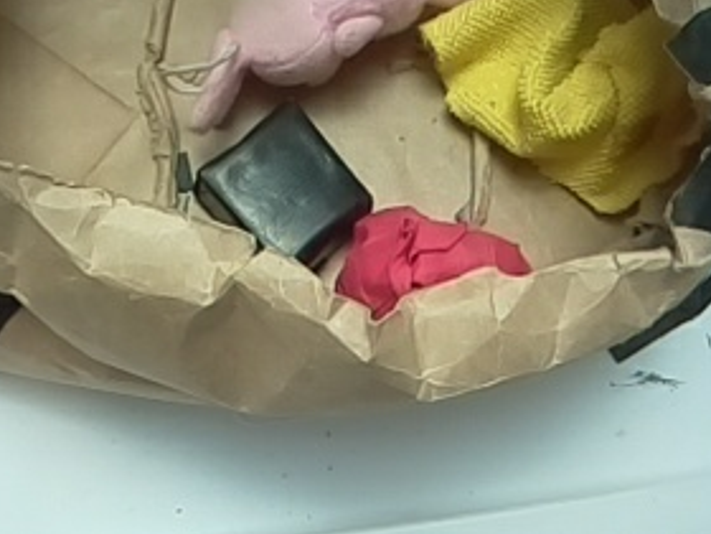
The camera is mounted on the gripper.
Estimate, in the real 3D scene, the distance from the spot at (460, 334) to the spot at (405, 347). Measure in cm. 1.5
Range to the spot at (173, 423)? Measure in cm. 30.5
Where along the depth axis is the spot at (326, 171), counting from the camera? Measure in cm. 29.5
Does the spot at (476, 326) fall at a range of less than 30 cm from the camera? Yep.
